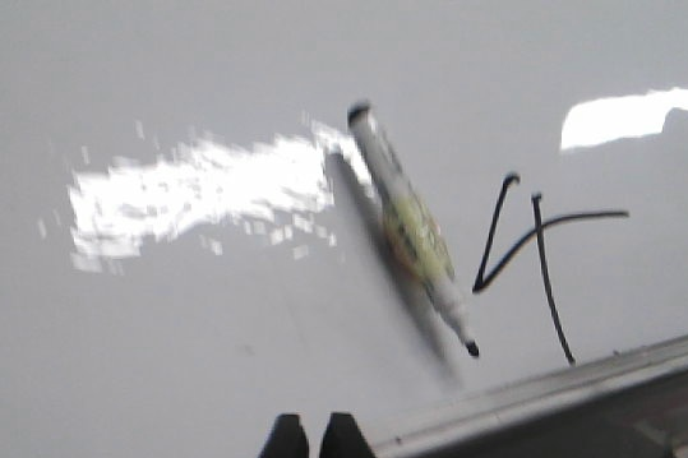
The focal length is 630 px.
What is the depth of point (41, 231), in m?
0.267
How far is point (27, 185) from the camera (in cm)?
27.0
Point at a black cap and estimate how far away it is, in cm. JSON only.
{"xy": [355, 115], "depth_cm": 31.1}
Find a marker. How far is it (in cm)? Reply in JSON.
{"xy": [414, 236], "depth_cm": 29.7}
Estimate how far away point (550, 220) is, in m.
0.358
